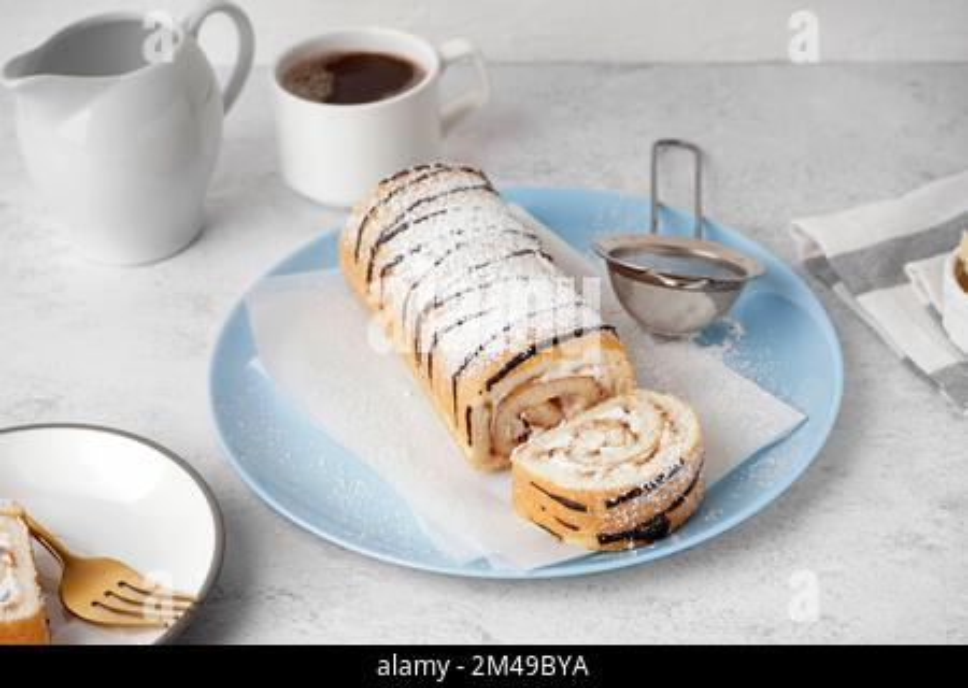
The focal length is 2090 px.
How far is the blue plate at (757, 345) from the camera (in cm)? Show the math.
Edges: (207, 384), (842, 380)
True span ≈ 27.9 cm
Span in the image = √((842 − 207)² + (384 − 380)²) = 635 px
Depth = focal length × true span / span in the image = 2090 × 27.9 / 635 = 91.8 cm
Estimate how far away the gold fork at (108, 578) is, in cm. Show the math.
Edges: (23, 519), (195, 603)
True span ≈ 7.6 cm
Span in the image = √((195 − 23)² + (603 − 519)²) = 191 px
Depth = focal length × true span / span in the image = 2090 × 7.6 / 191 = 83.2 cm
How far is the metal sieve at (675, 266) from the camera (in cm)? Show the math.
Edges: (652, 143), (735, 303)
True span ≈ 8.4 cm
Span in the image = √((735 − 652)² + (303 − 143)²) = 180 px
Depth = focal length × true span / span in the image = 2090 × 8.4 / 180 = 97.5 cm
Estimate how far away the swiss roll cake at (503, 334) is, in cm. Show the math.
Edges: (389, 176), (558, 424)
True span ≈ 13.2 cm
Span in the image = √((558 − 389)² + (424 − 176)²) = 300 px
Depth = focal length × true span / span in the image = 2090 × 13.2 / 300 = 92.0 cm
